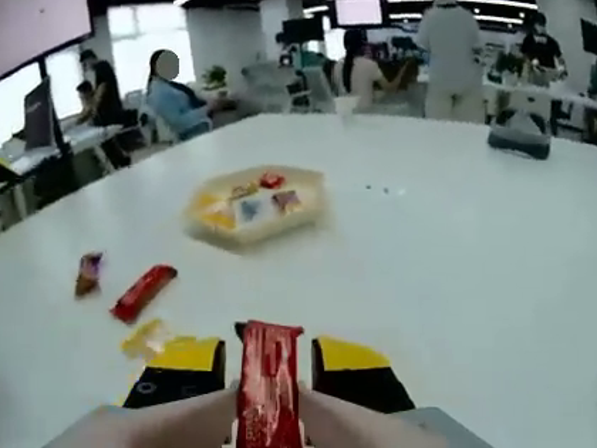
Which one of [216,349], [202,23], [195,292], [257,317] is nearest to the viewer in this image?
[216,349]

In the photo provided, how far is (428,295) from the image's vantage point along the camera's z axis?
26.3 cm

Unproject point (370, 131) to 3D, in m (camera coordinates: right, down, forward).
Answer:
(0.202, -0.252, 0.790)

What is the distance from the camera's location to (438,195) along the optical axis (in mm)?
428

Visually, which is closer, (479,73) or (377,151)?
(377,151)

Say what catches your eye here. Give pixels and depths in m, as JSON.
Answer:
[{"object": "red-wrapped snack bar", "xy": [270, 418], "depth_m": 0.092}]

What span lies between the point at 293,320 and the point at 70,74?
5.012 m

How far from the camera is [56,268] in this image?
0.343 m

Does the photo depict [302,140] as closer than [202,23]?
Yes

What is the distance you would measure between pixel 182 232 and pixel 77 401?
0.921 feet

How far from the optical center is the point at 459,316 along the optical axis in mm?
232

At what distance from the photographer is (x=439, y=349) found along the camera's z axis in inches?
8.20

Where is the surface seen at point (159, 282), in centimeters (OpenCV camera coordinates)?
(-14.9, 6.6, 29.9)

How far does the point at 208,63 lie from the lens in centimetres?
502.1

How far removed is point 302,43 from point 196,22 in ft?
8.900

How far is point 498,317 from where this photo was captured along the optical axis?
0.718 ft

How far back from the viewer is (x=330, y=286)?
29.2 cm

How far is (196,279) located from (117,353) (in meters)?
0.123
